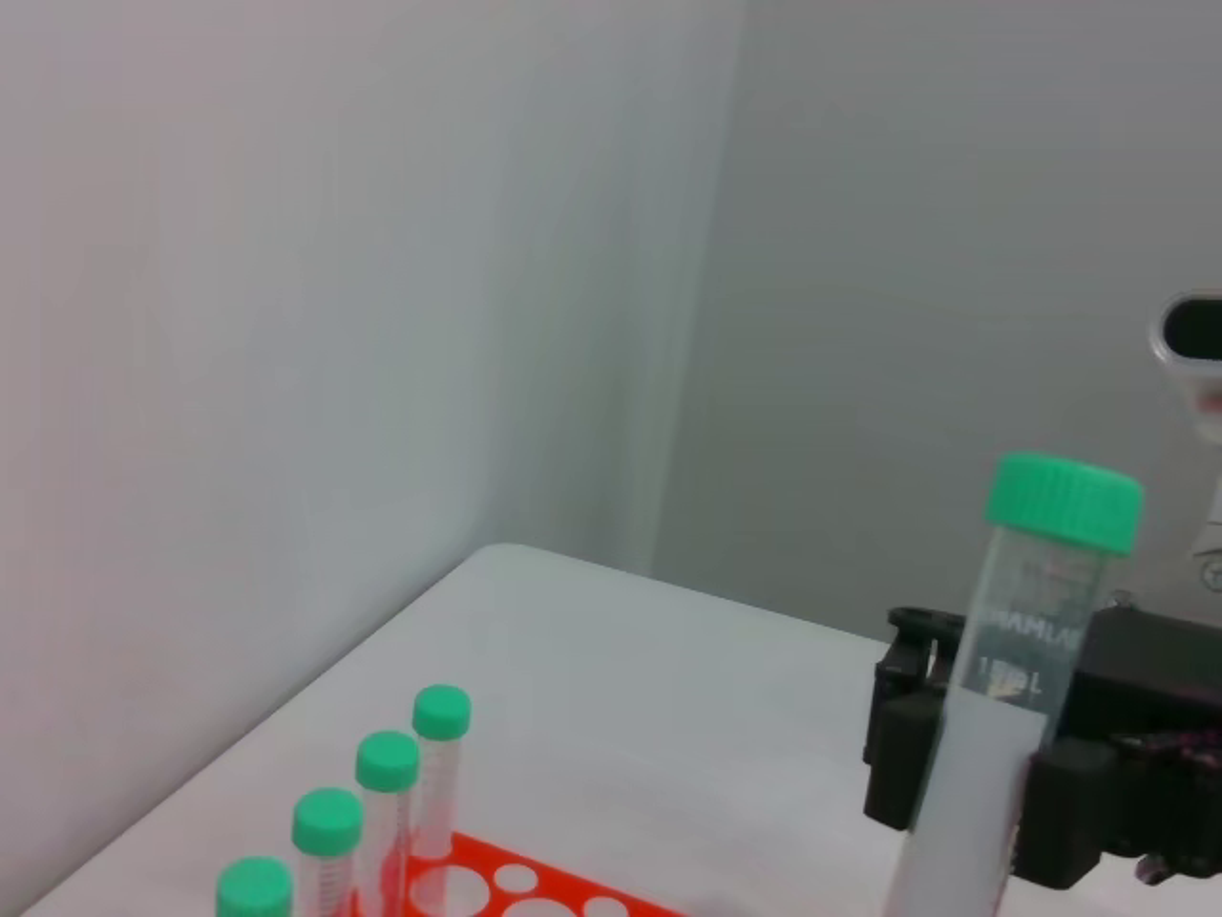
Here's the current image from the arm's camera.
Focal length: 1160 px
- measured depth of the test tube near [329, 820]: 41 centimeters.
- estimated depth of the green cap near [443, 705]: 49 centimeters.
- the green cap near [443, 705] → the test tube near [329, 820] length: 9 centimeters.
